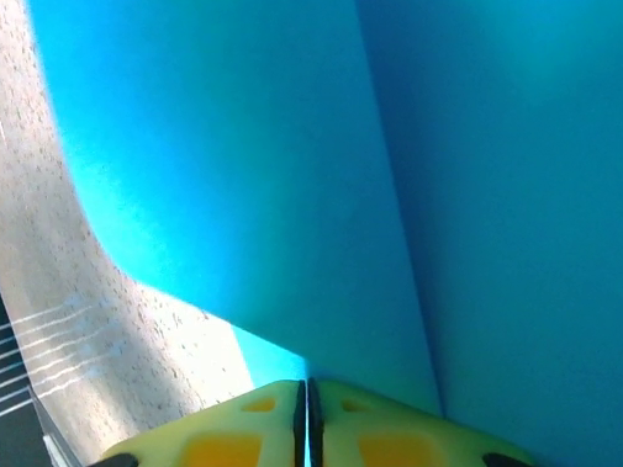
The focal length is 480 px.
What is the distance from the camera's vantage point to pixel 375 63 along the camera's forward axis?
65mm

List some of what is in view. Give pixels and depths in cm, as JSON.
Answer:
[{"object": "paper plane", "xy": [274, 110], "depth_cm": 8.0}]

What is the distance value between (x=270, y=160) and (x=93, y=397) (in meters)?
0.270

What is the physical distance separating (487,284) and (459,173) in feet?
0.048

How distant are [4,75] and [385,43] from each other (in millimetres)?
236

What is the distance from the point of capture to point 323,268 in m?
0.084

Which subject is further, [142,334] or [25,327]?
[25,327]

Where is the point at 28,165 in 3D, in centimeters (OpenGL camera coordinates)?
(-14.7, 3.5, -24.5)

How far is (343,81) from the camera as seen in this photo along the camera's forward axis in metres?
0.069

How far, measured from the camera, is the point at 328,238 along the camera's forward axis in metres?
0.081

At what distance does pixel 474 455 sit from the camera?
0.062 meters

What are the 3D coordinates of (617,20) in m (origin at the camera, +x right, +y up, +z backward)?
(0.027, 0.019, -0.043)

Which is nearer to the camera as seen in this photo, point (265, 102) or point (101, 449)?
point (265, 102)

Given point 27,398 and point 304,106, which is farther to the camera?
point 27,398

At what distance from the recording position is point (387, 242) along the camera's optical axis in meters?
0.072

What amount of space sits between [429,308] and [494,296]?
11 mm

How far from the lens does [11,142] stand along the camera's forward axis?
10.30 inches

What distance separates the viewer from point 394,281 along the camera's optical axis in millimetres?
74
